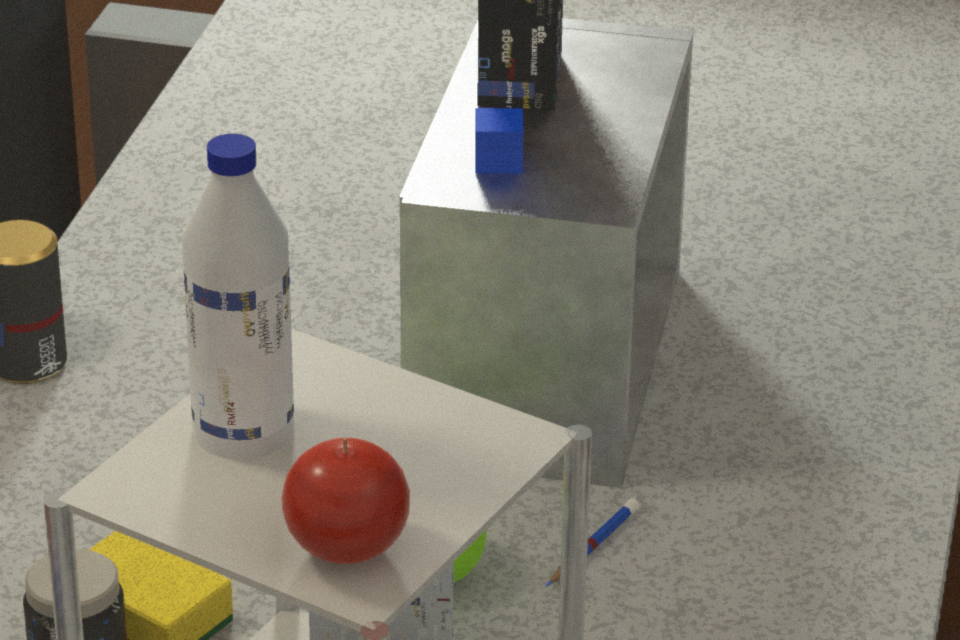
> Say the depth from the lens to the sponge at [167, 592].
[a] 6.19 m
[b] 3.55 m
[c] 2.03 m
[c] 2.03 m
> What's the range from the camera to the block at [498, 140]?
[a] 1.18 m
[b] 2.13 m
[b] 2.13 m
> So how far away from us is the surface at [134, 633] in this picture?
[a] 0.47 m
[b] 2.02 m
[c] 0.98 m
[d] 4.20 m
[b] 2.02 m
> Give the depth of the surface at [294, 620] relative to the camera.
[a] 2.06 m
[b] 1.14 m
[a] 2.06 m
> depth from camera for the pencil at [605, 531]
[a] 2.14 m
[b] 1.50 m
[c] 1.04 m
[a] 2.14 m
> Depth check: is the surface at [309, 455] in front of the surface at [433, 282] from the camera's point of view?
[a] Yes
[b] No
[a] Yes
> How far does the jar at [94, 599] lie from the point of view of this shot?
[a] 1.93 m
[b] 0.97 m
[a] 1.93 m
